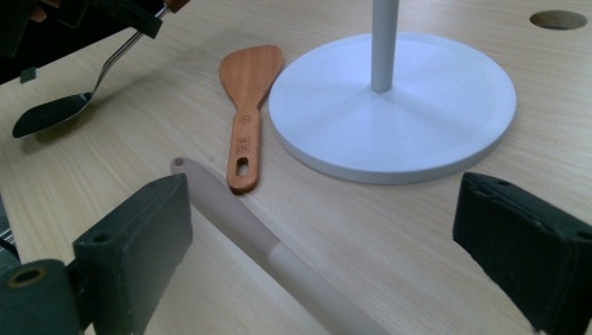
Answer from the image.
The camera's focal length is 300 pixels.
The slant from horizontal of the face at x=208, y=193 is 8 degrees.
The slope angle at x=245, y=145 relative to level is 1 degree.
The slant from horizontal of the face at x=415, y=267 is 0 degrees.
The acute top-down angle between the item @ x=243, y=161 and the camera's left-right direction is 88 degrees.
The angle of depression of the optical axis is 47 degrees.
